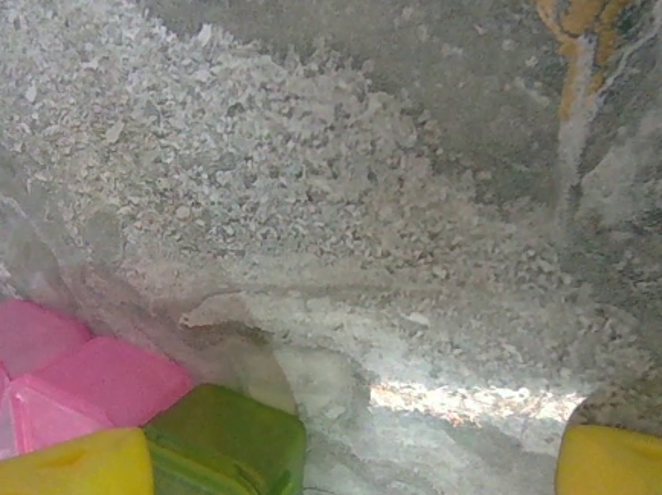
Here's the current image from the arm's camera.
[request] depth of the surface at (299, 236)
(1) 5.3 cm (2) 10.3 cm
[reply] (2) 10.3 cm
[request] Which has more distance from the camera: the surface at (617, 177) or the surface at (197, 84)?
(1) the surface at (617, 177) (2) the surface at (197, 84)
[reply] (2) the surface at (197, 84)
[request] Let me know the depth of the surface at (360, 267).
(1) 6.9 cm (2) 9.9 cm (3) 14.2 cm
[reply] (2) 9.9 cm
